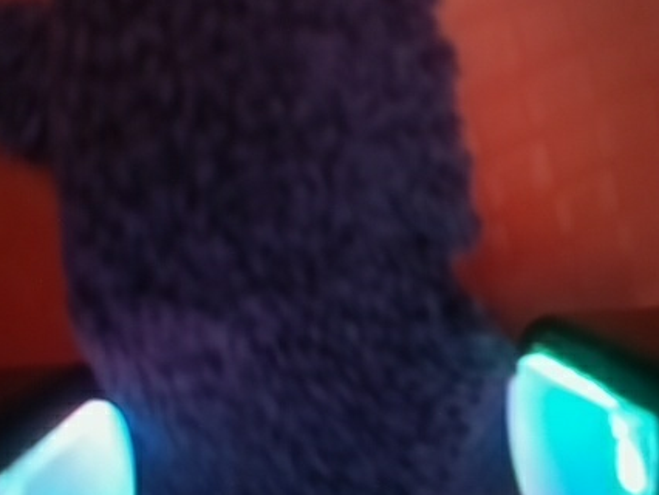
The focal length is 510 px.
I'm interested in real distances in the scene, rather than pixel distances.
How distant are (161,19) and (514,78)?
0.05 m

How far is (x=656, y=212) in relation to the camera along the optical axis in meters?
0.08

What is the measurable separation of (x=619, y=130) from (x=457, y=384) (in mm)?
46

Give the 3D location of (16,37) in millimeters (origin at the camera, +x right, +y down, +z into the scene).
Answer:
(-42, -28, 64)

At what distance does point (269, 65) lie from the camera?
64mm

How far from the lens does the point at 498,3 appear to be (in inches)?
2.63

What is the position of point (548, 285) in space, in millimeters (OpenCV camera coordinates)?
(35, 6, 80)

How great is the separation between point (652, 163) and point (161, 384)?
0.266 feet

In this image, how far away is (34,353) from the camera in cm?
7.6

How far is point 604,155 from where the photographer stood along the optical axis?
75 millimetres

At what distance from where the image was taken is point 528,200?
0.08 meters

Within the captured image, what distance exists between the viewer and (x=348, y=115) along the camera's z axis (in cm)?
6.4

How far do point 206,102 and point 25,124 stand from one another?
26 mm

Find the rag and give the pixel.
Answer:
[260, 220]

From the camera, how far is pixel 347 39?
65 millimetres
